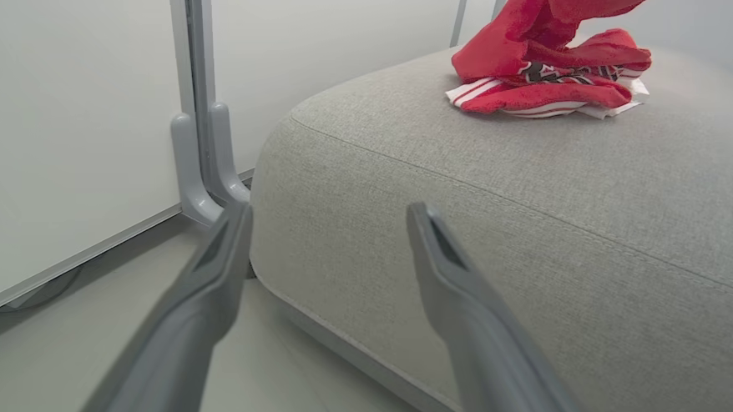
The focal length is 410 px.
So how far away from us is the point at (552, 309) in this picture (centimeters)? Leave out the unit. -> 30.8
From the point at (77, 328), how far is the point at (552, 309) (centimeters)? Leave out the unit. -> 60.9
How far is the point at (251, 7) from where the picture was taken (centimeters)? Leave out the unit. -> 66.7
